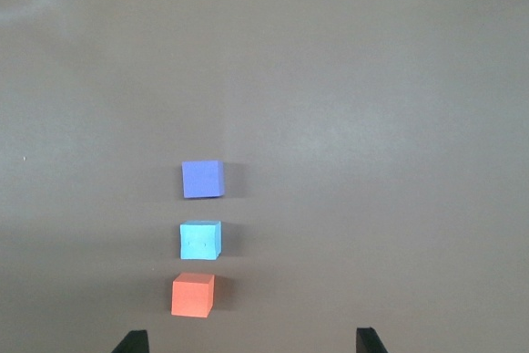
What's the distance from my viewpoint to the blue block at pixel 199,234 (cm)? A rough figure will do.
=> About 60 centimetres.
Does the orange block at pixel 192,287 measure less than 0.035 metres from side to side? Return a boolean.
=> False
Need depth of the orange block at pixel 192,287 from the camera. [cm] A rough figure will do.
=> Roughly 61 centimetres.
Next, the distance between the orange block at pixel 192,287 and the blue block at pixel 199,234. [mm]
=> Looks like 93 millimetres.
